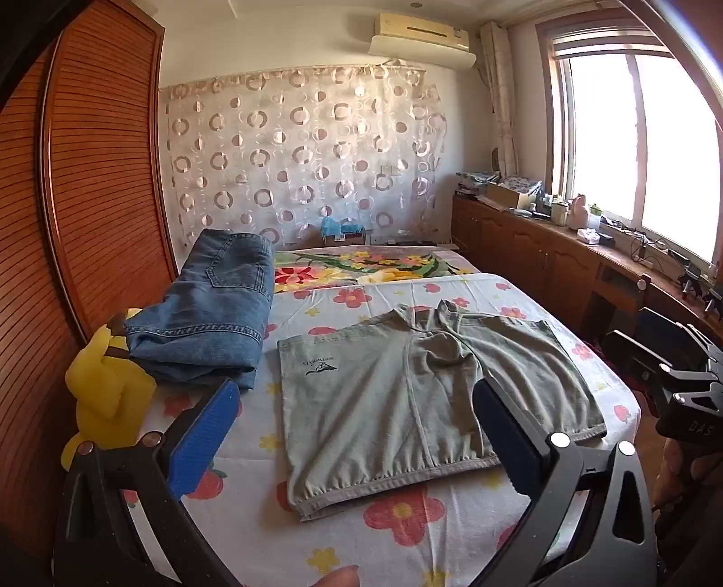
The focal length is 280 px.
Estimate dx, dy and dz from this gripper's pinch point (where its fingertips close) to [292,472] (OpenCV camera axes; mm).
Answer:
(-55, 115, 82)

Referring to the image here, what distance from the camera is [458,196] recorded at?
80.49 inches

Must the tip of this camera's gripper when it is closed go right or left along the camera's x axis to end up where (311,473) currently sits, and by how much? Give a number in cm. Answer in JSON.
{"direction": "left", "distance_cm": 3.7}

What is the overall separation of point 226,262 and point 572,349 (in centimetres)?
56.3

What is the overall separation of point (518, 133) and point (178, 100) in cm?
259.2

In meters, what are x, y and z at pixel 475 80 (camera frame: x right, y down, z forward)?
(1.009, -1.873, 1.620)

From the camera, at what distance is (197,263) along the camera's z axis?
38.7cm

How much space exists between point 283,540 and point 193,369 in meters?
0.193

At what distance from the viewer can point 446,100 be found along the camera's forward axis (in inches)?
67.26

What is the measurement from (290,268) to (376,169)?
1154mm

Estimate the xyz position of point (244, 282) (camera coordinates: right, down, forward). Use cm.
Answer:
(-14.7, -2.9, 35.3)

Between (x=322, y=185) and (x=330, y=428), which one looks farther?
(x=322, y=185)

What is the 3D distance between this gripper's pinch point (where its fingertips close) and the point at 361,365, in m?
0.216

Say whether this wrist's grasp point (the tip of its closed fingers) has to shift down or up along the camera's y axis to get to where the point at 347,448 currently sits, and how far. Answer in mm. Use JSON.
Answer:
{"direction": "down", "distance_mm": 98}

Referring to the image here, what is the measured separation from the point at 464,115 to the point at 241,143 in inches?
69.02

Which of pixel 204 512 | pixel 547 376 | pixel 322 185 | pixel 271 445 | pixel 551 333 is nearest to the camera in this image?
pixel 204 512

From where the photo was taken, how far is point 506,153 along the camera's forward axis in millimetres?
1667

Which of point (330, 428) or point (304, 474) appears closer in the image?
point (304, 474)

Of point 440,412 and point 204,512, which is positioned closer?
point 204,512

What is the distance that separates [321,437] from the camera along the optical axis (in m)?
0.251

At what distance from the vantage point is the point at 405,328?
0.403 m

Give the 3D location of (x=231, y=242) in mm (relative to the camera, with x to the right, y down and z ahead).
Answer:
(-197, -99, 410)

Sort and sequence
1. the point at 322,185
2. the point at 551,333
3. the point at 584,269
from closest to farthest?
the point at 551,333 < the point at 584,269 < the point at 322,185

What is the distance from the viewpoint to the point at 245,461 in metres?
0.222

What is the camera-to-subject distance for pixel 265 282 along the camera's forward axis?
1.205 ft

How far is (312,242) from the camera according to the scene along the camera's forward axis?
2.110 m

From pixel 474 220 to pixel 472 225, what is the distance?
5.2cm
